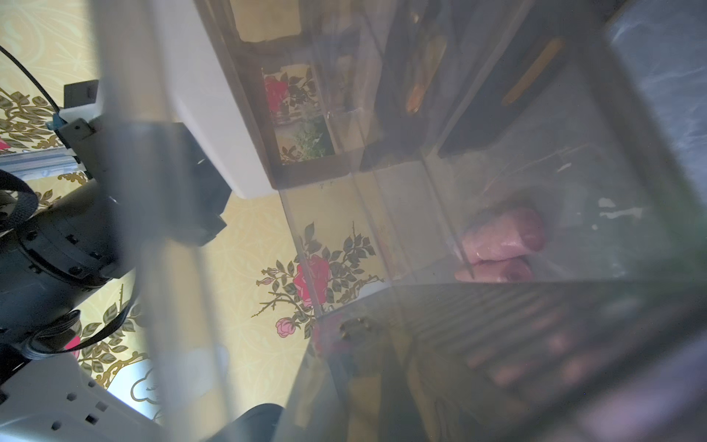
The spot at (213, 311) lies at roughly 63.3 cm from the camera.
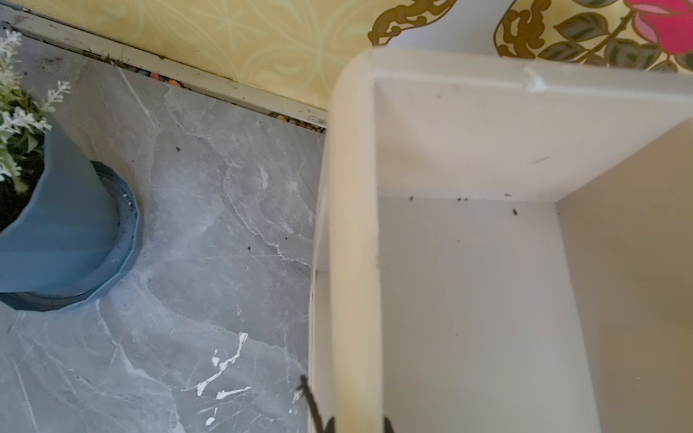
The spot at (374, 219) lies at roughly 8.0 cm from the camera.
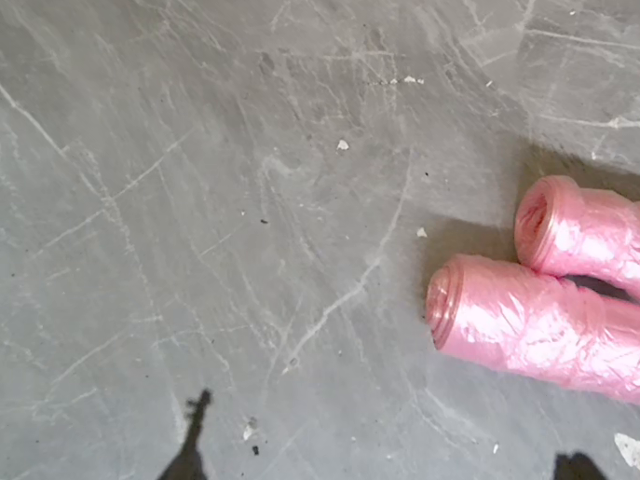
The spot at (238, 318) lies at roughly 26.7 cm from the camera.
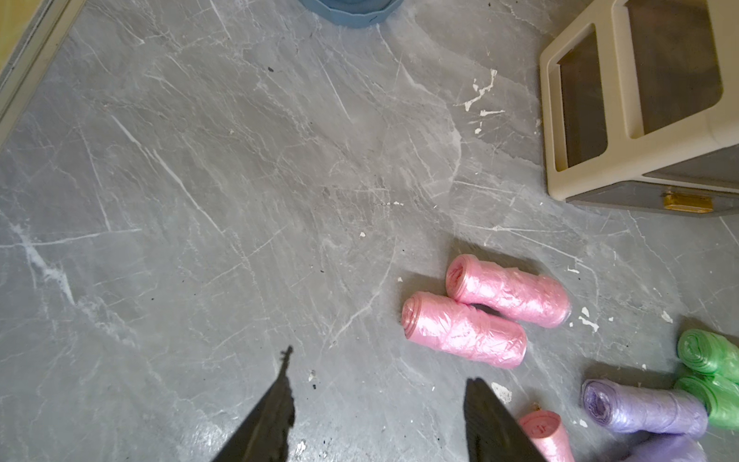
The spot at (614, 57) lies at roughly 24.8 cm from the camera.
